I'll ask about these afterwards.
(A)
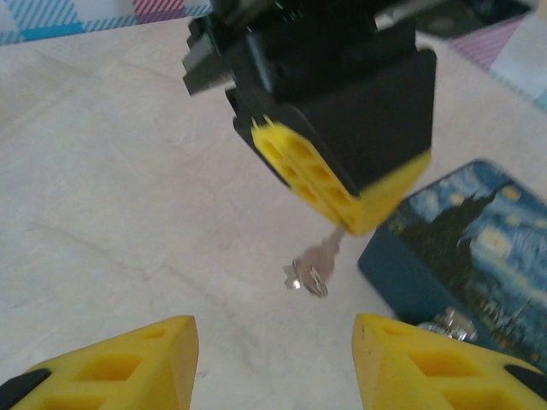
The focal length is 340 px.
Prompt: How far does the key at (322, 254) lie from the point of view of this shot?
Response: About 0.134 metres

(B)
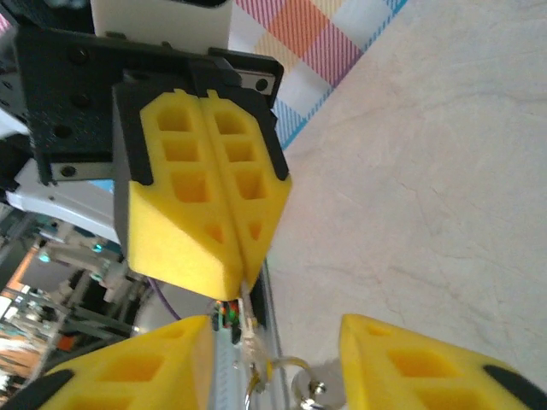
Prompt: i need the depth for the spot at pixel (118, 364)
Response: About 0.070 metres

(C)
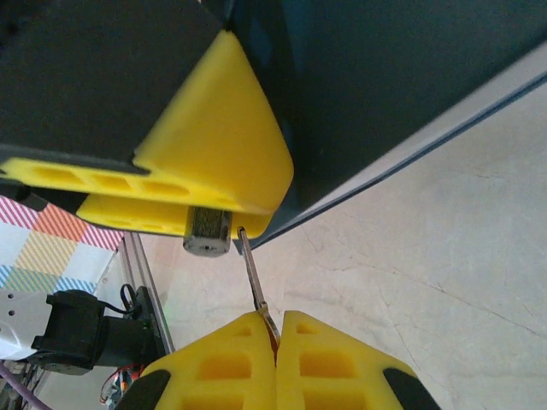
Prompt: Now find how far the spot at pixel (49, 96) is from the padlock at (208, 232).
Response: About 0.051 metres

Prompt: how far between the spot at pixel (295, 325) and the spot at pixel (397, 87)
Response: About 0.059 metres

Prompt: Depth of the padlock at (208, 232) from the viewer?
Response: About 0.097 metres

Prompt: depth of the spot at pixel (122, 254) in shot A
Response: About 0.290 metres

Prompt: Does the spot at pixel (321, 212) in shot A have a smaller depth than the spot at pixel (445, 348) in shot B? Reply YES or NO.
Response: NO

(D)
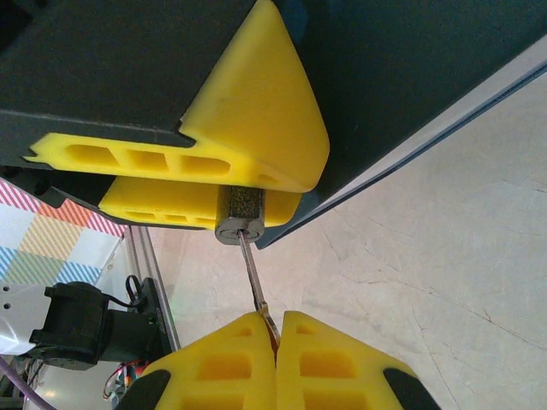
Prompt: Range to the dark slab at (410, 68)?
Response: About 0.070 metres

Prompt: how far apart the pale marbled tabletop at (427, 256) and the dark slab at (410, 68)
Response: About 0.186 metres

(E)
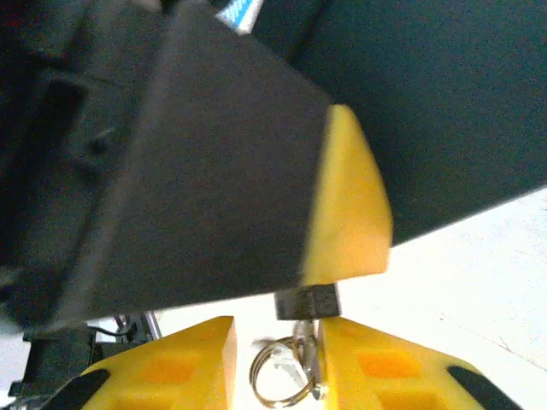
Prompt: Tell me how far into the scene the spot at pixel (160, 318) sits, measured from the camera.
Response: About 0.456 metres

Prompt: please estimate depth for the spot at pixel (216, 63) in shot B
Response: About 0.129 metres

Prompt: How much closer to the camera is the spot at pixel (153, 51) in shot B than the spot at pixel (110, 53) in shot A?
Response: 0.355 metres

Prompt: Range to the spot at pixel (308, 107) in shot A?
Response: About 0.093 metres

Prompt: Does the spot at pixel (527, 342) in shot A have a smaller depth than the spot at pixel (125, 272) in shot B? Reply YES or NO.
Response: YES

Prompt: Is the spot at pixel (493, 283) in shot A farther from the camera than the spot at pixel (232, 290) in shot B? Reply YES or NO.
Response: YES

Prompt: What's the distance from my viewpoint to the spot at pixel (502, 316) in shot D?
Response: About 0.184 metres

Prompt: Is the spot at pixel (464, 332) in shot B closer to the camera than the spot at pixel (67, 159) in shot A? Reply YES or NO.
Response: YES

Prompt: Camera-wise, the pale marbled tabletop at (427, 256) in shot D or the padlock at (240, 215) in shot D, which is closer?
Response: The padlock

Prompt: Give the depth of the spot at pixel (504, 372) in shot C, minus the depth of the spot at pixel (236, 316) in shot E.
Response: -0.169 metres

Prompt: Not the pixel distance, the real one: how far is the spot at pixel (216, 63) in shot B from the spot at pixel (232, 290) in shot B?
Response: About 0.087 metres

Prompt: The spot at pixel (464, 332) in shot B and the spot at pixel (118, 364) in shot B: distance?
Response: About 0.250 metres

